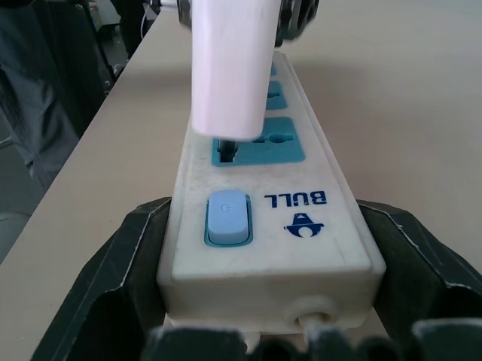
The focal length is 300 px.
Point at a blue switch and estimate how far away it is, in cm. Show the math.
Position in the image: (228, 217)
Opposite edges: (207, 218), (248, 218)
Size in pixels = 248 − 207 = 41 px
Actual size ≈ 1.1 cm
Depth = focal length × actual size ÷ size in pixels = 300 × 1.1 ÷ 41 = 8.0 cm
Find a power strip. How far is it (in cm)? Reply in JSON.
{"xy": [310, 259], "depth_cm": 7.1}
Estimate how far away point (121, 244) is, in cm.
6.6
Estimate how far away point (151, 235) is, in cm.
7.1
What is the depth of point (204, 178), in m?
0.091
